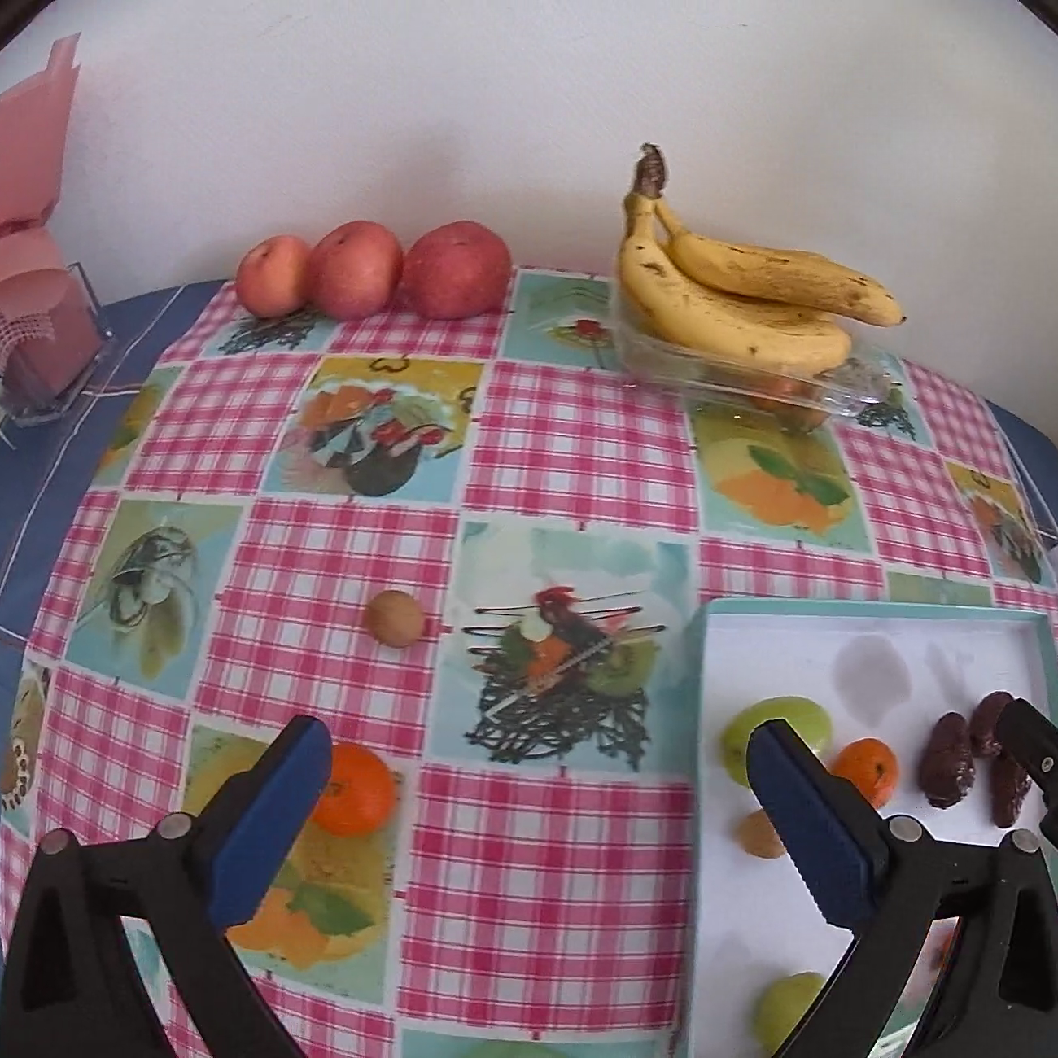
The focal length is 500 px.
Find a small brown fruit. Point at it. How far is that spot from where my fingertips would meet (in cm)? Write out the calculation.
Where the fingertips would meet: at (534, 703), depth ~ 13.1 cm
Small brown fruit: at (393, 615), depth ~ 20.7 cm
Forward = object depth - fingertip depth = 20.7 - 13.1 = 7.6 cm
Right of the fingertips ~ -6.0 cm
Down from the fingertips ~ -1.7 cm
Distance = sqrt(forward**2 + right**2 + down**2) = sqrt(7.6**2 + (-6.0)**2 + (-1.7)**2) = 9.8 cm
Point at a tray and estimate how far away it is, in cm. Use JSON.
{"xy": [759, 927], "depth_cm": 16.7}
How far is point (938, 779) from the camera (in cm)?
17.3
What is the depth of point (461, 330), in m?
0.322
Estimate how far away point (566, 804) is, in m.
0.196
